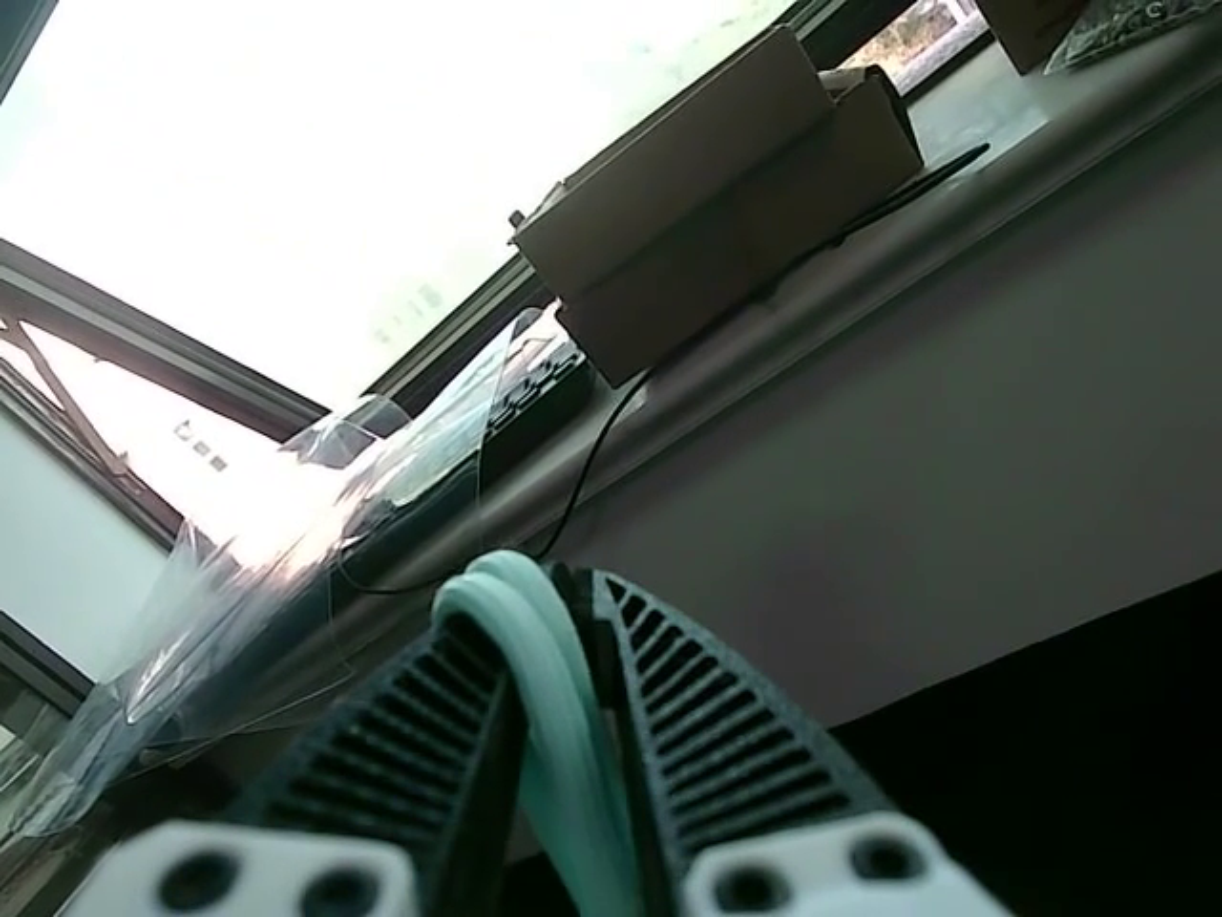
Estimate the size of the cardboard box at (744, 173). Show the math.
True span ≈ 17.2 cm
Opposite edges: (557, 311), (882, 73)
Span in pixels = √((882 − 557)² + (311 − 73)²) = 403 px
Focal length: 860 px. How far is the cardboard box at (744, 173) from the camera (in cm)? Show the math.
Depth = focal length × true span / span in pixels = 860 × 17.2 / 403 = 36.7 cm
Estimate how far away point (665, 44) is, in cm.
71.8
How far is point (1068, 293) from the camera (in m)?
0.363
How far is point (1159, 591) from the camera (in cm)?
44.9
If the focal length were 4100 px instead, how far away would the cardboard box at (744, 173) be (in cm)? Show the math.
Depth = focal length × true span / span in pixels = 4100 × 17.2 / 403 = 175.0 cm
